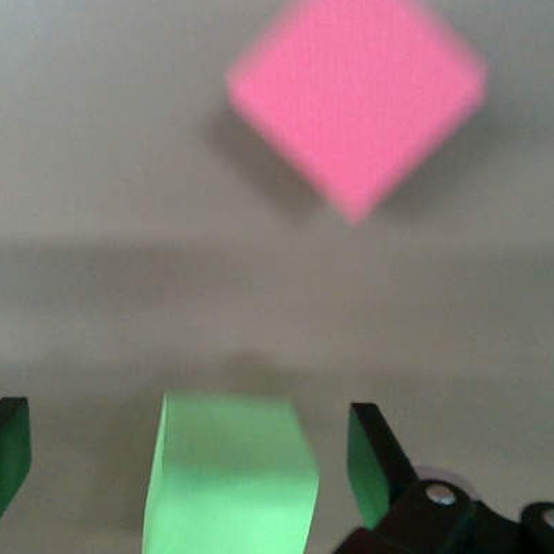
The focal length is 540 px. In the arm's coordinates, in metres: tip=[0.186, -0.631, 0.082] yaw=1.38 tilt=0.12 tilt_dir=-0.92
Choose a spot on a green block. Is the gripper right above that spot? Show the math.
Green block: pixel (232, 470)
Going straight down, the gripper lands at: (216, 326)
Error right in the image ≈ 0.012 m
Error up in the image ≈ -0.023 m
Image right, in the arm's axes = (cos(yaw), sin(yaw)) = (cos(1.38), sin(1.38)) = (0.190, 0.982)
Image up, in the arm's axes = (-sin(yaw), cos(yaw)) = (-0.982, 0.190)
Move = error right · image right + error up · image up = 0.012 · (0.190, 0.982) + (-0.023) · (-0.982, 0.190) = (0.025, 0.007) m
New position = tip + move = (0.186, -0.631) + (0.025, 0.007) = (0.211, -0.624) m
Distance to move = √(0.025² + 0.007²) = 0.026 m
Lined up (within 0.02 m)? 0.026 ≥ 0.02, so no
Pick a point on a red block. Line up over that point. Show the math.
Red block: pixel (357, 79)
Going straight down, the gripper lands at: (216, 326)
Error right in the image ≈ 0.051 m
Error up in the image ≈ 0.104 m
Image right, in the arm's axes = (cos(yaw), sin(yaw)) = (cos(1.38), sin(1.38)) = (0.190, 0.982)
Image up, in the arm's axes = (-sin(yaw), cos(yaw)) = (-0.982, 0.190)
Move = error right · image right + error up · image up = 0.051 · (0.190, 0.982) + 0.104 · (-0.982, 0.190) = (-0.092, 0.070) m
New position = tip + move = (0.186, -0.631) + (-0.092, 0.070) = (0.094, -0.561) m
Distance to move = √((-0.092)² + 0.070²) = 0.116 m
Lined up before the move (within 0.02 m)? 0.116 ≥ 0.02, so no
